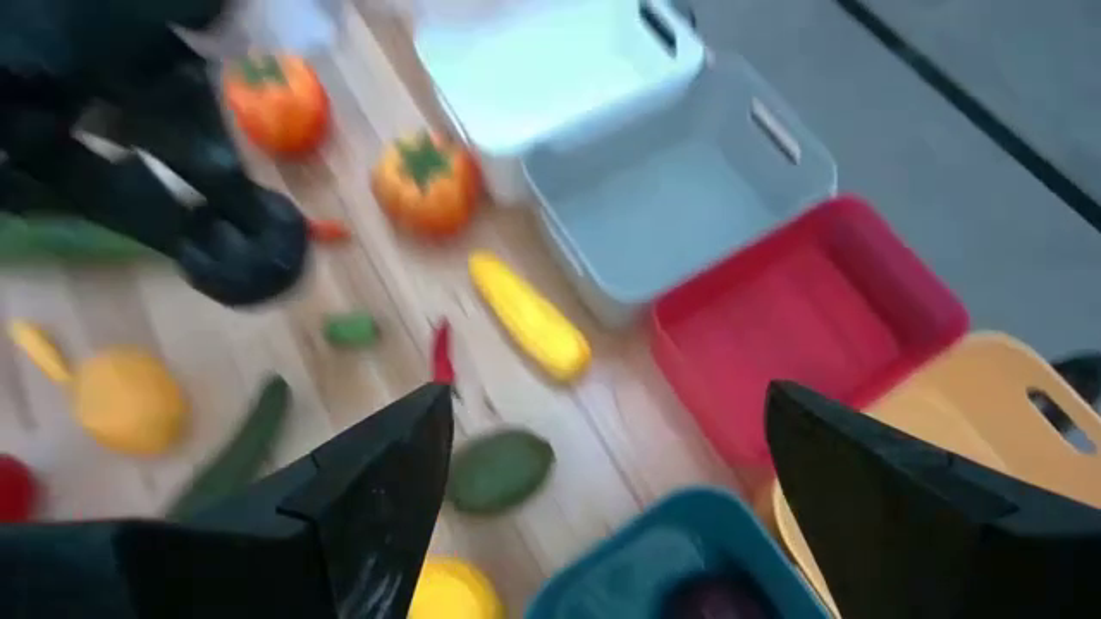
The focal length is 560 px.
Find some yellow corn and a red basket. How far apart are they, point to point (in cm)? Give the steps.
Yellow corn: at (547, 337), depth ≈ 38.3 cm
Red basket: at (823, 310), depth ≈ 43.4 cm
Offset across the image ≈ 21.4 cm
Depth offset = 43.4 - 38.3 = 5.1 cm
Total distance = √(offset across the image² + depth offset²) = √(21.4² + 5.1²) = 22.0 cm
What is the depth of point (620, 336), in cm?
42.4
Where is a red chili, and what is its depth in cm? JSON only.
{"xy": [441, 337], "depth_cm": 41.3}
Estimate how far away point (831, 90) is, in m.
1.64
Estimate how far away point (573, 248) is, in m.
0.36
